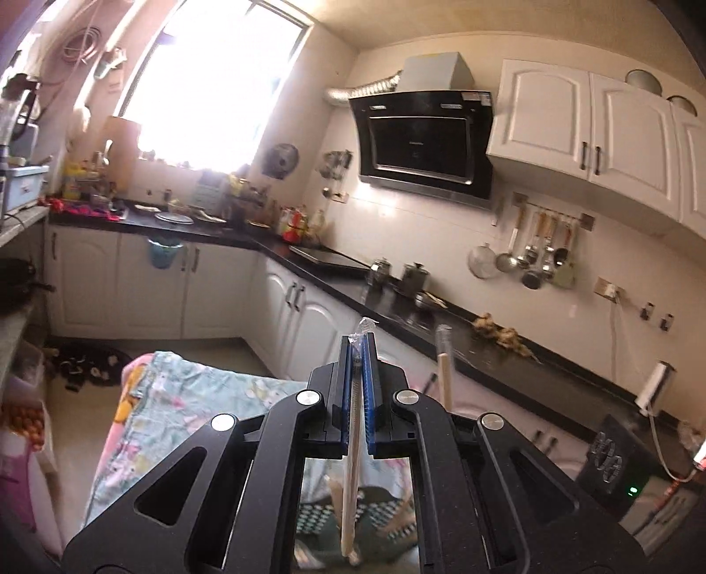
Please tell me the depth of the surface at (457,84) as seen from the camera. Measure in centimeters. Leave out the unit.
107.0

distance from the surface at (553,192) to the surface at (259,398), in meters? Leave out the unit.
1.379

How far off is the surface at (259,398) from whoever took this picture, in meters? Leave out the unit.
0.558

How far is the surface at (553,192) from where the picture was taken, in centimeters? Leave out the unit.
95.2

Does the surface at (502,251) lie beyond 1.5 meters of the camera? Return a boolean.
false

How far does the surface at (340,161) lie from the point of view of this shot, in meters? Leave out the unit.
1.934

